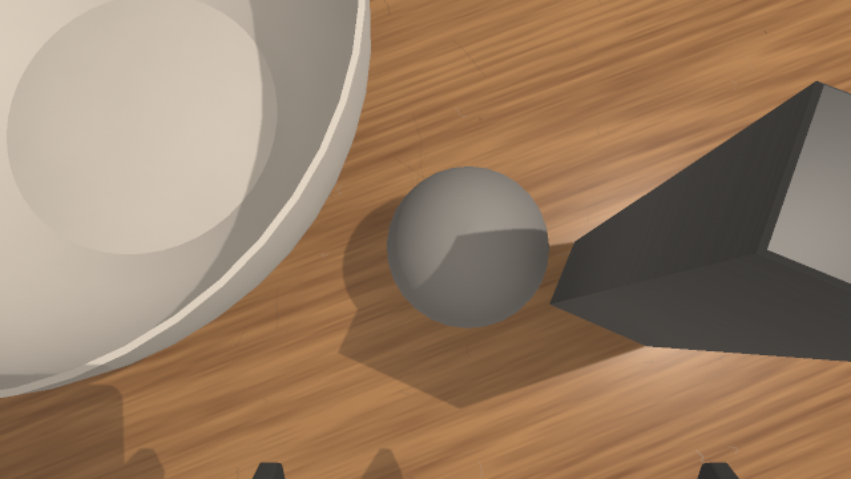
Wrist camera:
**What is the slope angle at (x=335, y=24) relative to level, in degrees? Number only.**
54

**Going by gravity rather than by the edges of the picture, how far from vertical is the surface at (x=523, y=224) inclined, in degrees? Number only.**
53

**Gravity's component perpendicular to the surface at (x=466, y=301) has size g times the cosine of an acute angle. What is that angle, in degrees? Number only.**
47

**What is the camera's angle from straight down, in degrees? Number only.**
10

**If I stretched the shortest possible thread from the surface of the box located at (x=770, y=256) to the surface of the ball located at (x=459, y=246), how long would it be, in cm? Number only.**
1.0

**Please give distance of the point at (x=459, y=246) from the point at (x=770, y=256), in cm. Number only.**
9.8

